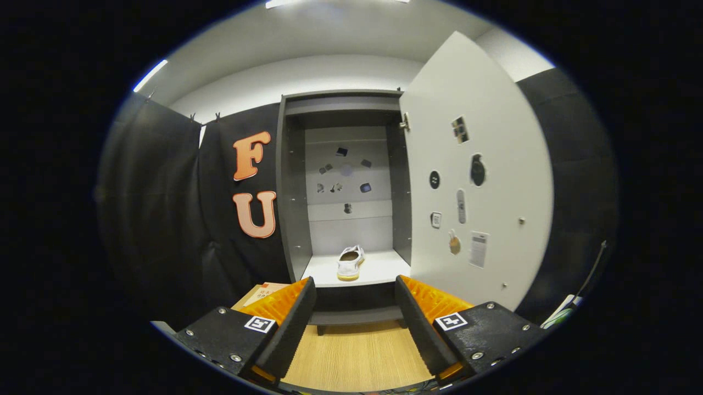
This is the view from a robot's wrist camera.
How far is pixel (394, 168) from where the picture was taken? Use a full sentence.
Answer:
From the viewpoint of this photo, pixel (394, 168) is 64.4 cm away.
Need depth of the grey shoe cabinet at (291, 219) from the camera. Use a full sentence.
Answer:
The grey shoe cabinet at (291, 219) is at a depth of 46.3 cm.
Work out whether the cardboard box at (263, 291) or pixel (248, 240) is the more distant one. Use a full sentence.
Answer:
Of the cardboard box at (263, 291) and pixel (248, 240), the camera is farther from pixel (248, 240).
